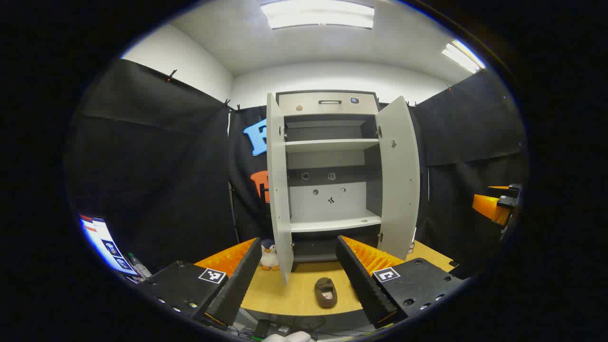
From where this photo was taken, how far away is the shoe cabinet at 332,180 (mm)? Tell me briefly.
The shoe cabinet at 332,180 has a depth from the camera of 971mm.

Estimate how far the shoe cabinet at 332,180 lies from the surface at 192,229 in the physical scene. I need it in mm. Tell me briefly.
Going straight from the surface at 192,229 to the shoe cabinet at 332,180 covers 1048mm.

Estimate the camera's range to the surface at 272,265. I need it in mm. Tell me briefly.
Looking through the camera, the surface at 272,265 is about 714mm away.

